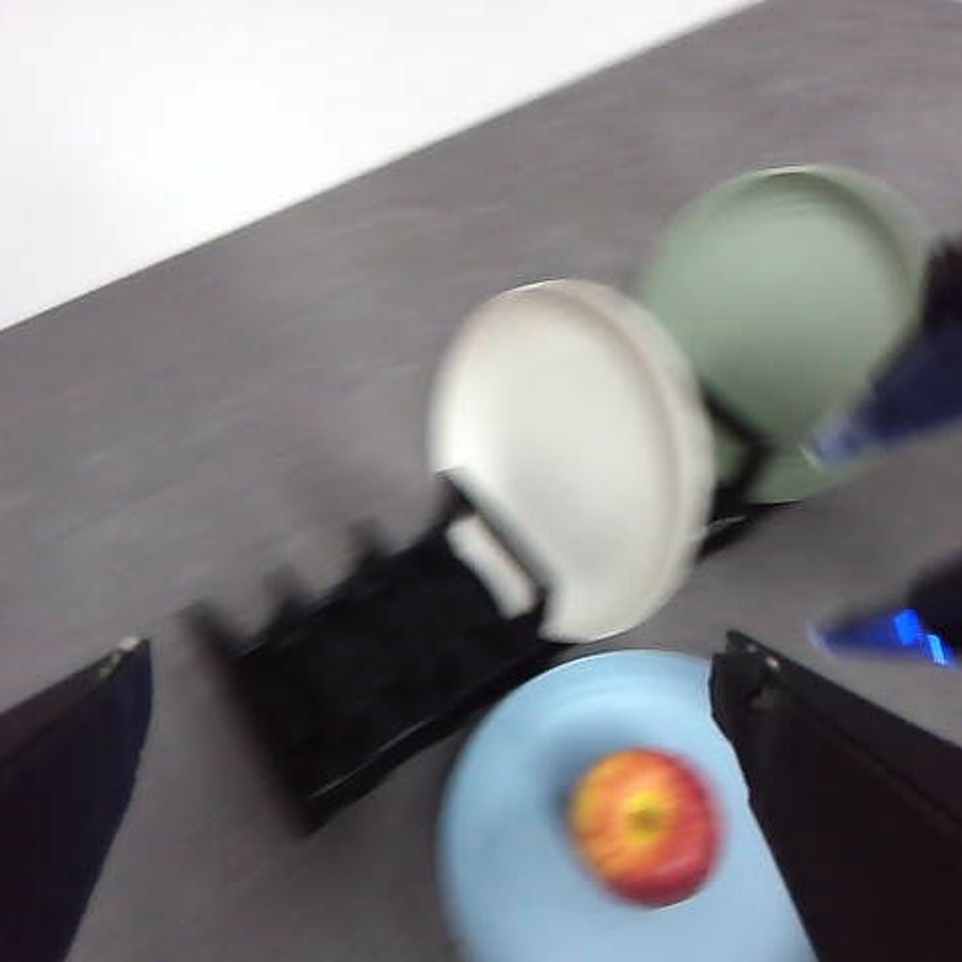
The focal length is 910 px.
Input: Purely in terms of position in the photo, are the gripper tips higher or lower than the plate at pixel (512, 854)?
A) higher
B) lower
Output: A) higher
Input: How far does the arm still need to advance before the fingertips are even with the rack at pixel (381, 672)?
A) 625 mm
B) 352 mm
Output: B) 352 mm
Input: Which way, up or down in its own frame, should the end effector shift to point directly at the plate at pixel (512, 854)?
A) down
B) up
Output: A) down
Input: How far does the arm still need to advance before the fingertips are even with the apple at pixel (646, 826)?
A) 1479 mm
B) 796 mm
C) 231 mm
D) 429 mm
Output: C) 231 mm
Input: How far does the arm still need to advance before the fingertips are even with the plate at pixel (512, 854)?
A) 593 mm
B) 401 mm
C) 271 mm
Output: C) 271 mm
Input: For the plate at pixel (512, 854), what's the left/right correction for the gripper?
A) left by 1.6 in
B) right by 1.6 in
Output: B) right by 1.6 in
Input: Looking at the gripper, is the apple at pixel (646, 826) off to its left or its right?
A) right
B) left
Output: A) right
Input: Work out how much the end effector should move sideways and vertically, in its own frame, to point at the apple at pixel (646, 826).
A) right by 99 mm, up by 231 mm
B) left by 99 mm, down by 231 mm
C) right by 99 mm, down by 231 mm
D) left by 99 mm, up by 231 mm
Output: C) right by 99 mm, down by 231 mm
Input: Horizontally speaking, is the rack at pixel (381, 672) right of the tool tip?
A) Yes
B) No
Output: B) No
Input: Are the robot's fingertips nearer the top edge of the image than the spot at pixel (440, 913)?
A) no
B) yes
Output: B) yes
